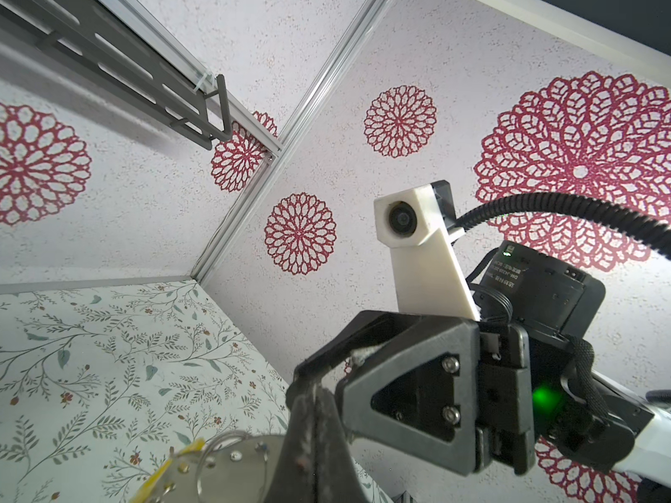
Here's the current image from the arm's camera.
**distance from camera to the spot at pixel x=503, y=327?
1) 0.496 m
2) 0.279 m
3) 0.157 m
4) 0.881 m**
3)

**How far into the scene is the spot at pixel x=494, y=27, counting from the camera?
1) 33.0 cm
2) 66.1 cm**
2)

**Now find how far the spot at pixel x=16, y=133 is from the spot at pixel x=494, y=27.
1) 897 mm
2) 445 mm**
1)

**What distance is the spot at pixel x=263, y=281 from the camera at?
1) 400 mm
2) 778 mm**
2)

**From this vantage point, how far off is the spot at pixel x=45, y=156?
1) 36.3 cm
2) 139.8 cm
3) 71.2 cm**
1)

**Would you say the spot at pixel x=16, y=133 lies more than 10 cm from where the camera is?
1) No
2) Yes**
2)

